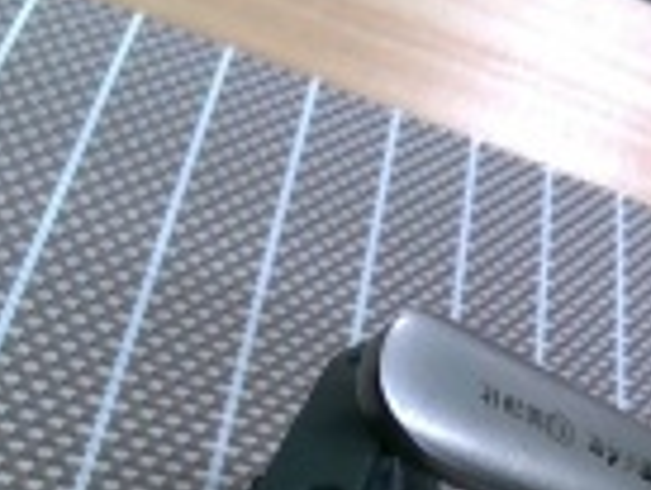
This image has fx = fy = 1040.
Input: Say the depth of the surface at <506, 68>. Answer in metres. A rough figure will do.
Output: Depth: 0.18 metres.
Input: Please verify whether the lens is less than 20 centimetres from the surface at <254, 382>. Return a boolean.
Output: True
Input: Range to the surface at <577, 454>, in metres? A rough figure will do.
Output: That's 0.08 metres.
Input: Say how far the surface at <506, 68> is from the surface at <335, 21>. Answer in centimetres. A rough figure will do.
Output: Just about 3 centimetres.
